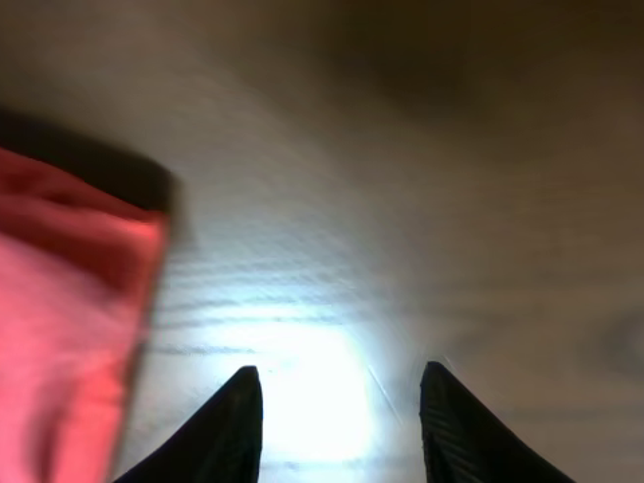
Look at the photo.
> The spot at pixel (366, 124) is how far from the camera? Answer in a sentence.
From where the picture was taken, the spot at pixel (366, 124) is about 171 millimeters away.
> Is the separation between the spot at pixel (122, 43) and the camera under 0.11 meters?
nope
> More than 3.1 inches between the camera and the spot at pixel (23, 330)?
yep
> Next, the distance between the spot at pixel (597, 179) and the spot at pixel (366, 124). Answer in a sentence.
The Euclidean distance from the spot at pixel (597, 179) to the spot at pixel (366, 124) measures 99 millimeters.
